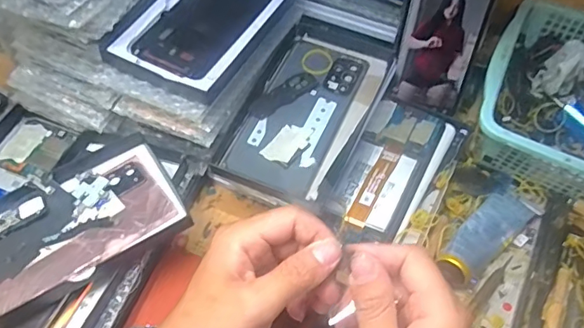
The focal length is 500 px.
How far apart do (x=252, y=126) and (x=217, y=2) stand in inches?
4.43

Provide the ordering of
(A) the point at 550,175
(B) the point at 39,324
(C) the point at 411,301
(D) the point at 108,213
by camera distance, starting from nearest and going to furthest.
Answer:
1. (C) the point at 411,301
2. (B) the point at 39,324
3. (D) the point at 108,213
4. (A) the point at 550,175

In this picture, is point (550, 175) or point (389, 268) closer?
point (389, 268)

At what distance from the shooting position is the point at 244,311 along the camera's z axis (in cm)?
26.6

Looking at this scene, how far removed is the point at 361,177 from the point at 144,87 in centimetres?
19.0

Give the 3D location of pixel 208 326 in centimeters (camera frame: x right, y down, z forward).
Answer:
(-4.7, 9.2, 27.1)

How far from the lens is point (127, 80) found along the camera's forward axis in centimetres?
40.3

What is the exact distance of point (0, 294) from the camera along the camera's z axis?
0.35 metres

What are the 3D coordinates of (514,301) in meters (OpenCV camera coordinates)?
(0.185, 0.114, 0.395)

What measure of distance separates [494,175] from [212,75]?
0.885 feet

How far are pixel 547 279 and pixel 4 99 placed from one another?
1.629 feet

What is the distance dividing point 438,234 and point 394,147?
87 mm

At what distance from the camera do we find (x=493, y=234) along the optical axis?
41.7cm

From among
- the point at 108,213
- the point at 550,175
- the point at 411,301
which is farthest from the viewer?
the point at 550,175

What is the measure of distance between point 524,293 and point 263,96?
27.7 cm

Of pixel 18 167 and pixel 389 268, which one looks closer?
pixel 389 268

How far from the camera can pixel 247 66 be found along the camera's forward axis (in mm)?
425

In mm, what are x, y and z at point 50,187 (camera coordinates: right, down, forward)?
(-191, 21, 400)

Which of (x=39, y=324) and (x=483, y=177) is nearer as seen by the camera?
(x=39, y=324)

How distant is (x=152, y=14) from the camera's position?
0.43 meters

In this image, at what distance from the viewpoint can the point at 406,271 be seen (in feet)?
0.93

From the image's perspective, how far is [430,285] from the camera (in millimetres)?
272

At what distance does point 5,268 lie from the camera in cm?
36.0
